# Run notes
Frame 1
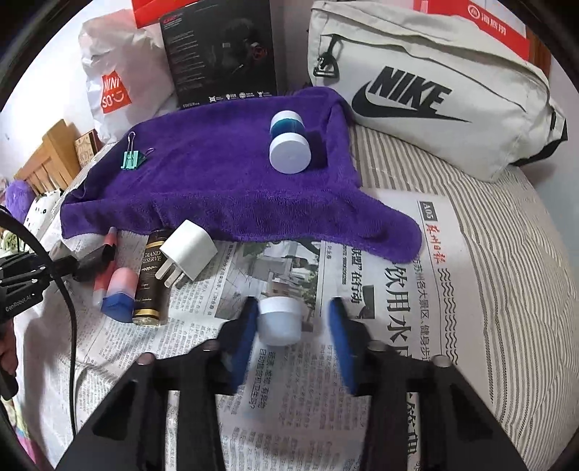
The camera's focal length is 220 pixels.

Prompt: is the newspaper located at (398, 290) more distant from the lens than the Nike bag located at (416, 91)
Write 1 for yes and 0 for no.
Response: 0

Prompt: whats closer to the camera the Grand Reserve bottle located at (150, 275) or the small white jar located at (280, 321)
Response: The small white jar.

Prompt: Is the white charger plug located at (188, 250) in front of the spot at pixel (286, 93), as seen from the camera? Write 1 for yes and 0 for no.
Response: 1

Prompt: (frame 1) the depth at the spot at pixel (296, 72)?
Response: Approx. 348 millimeters.

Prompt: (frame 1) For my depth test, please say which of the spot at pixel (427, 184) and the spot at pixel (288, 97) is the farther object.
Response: The spot at pixel (288, 97).

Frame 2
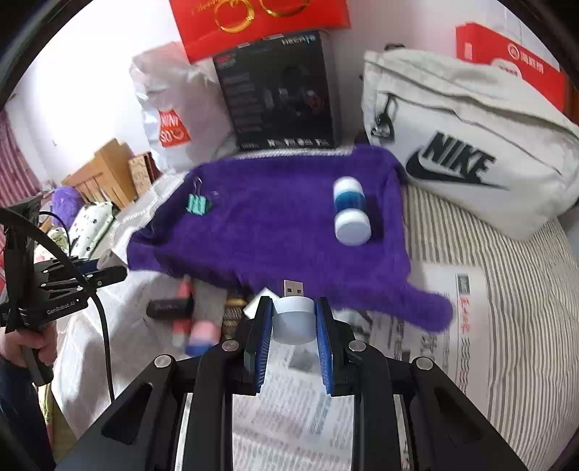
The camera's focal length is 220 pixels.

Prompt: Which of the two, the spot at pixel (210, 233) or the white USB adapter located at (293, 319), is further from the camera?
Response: The spot at pixel (210, 233).

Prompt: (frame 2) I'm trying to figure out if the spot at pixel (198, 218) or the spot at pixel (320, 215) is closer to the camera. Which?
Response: The spot at pixel (320, 215).

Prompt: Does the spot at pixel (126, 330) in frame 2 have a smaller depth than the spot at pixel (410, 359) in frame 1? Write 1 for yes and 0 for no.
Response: 0

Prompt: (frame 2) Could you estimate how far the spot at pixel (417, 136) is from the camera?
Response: Approx. 224 millimeters.

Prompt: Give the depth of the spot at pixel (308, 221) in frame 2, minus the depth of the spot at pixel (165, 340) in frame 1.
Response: 146 millimeters.

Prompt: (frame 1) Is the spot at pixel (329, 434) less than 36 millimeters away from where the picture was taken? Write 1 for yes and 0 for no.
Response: 0

